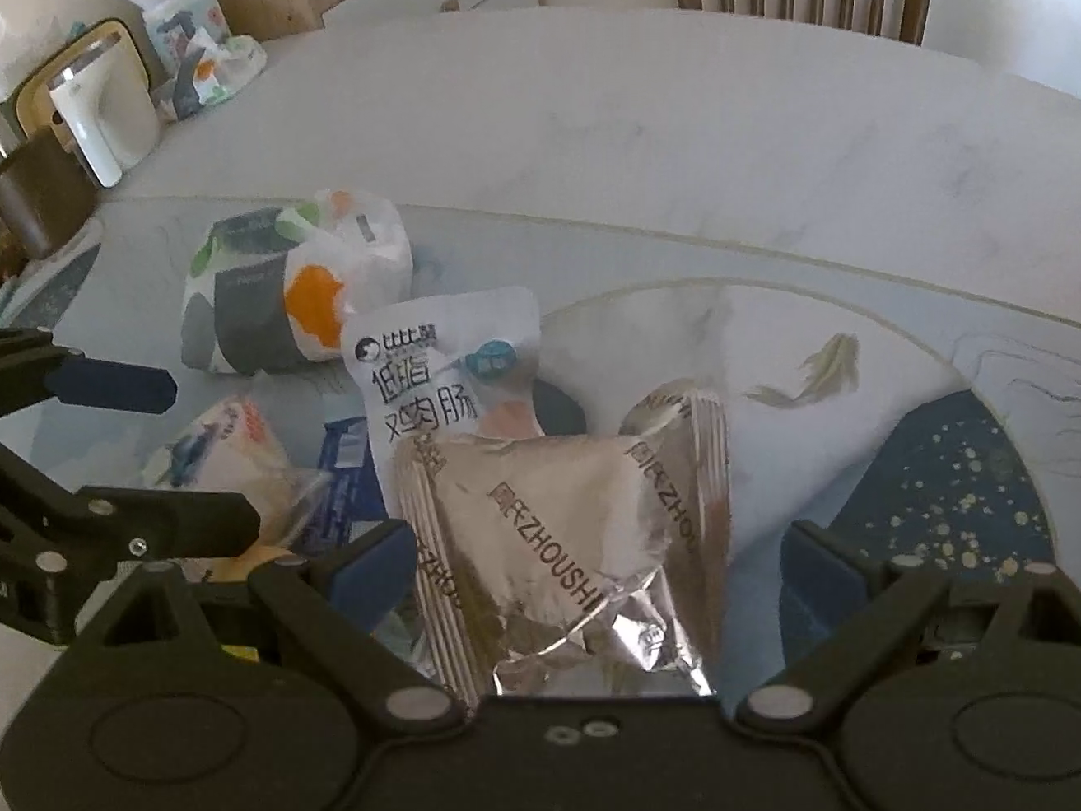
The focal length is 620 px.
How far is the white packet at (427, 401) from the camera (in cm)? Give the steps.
Real size ≈ 6.1 cm
Opposite edges: (367, 418), (536, 371)
Size in pixels = sqrt((536 - 367)^2 + (418 - 371)^2) = 175 px
Distance = focal length * real size / size in pixels = 620 * 6.1 / 175 = 21.6 cm
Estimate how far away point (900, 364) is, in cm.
22.3
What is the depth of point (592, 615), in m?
0.141
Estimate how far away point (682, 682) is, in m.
0.146
